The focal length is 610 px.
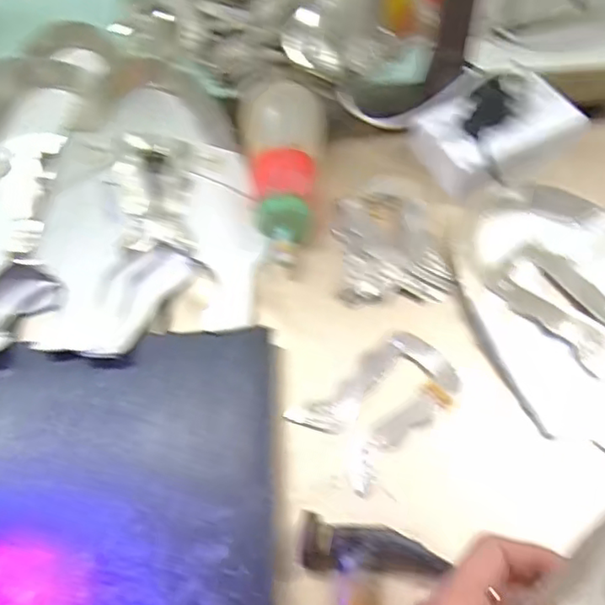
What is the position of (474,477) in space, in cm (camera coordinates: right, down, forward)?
(11.2, 11.4, 39.7)

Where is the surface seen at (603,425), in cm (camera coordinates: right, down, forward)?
(19.8, 8.1, 40.1)

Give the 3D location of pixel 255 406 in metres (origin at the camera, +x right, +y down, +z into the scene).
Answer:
(-0.031, 0.070, 0.411)

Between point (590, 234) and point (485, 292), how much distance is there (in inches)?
3.82

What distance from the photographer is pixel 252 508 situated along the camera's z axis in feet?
1.220

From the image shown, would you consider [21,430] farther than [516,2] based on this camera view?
No

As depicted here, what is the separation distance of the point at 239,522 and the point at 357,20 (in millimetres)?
414

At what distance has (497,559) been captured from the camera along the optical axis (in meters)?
0.267

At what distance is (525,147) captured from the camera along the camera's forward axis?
0.506 m

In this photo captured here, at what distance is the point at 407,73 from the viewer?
1.756 ft

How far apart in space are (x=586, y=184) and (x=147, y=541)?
42.3 centimetres

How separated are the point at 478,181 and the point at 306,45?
0.187 meters

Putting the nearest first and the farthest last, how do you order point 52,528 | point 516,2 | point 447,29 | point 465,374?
point 52,528, point 465,374, point 447,29, point 516,2

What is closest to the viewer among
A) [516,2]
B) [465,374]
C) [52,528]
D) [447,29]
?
[52,528]

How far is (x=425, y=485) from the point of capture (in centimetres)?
39.7

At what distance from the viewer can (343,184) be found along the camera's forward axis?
508mm

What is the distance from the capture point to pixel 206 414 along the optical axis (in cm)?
40.0

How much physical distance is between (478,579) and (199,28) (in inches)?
20.01

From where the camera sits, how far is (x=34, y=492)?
1.249 feet

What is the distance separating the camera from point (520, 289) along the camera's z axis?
45.2 cm

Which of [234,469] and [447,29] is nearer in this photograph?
[234,469]

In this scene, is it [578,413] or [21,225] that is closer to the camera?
[578,413]

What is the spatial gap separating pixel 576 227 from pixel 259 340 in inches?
10.19
